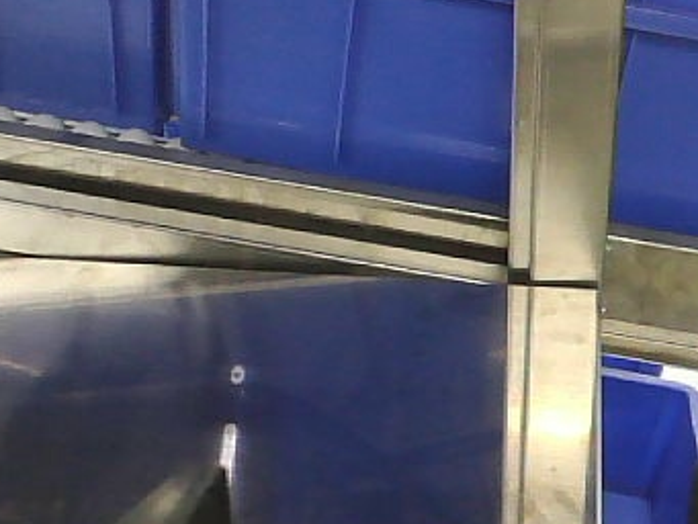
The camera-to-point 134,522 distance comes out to 101 mm.
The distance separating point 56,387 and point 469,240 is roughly 290 mm.
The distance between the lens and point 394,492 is 503 mm.
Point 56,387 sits 595 mm from the camera.
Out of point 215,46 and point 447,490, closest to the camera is point 447,490.
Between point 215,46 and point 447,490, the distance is 389 mm.
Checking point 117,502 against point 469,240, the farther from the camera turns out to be point 469,240.
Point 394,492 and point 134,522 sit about 414 mm from each other.
